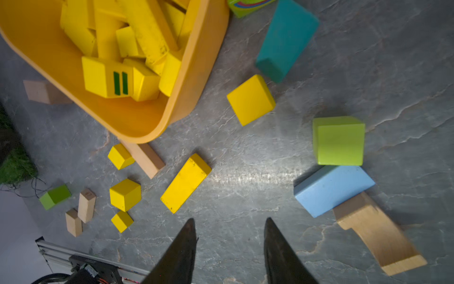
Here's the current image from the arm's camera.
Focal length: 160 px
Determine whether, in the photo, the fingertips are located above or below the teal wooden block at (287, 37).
Below.
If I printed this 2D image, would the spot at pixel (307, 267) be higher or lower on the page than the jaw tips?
Lower.
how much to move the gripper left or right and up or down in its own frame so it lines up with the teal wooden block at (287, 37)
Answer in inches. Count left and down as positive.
[-1.6, -3.8]
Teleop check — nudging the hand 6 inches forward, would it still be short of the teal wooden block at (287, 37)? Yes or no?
No.
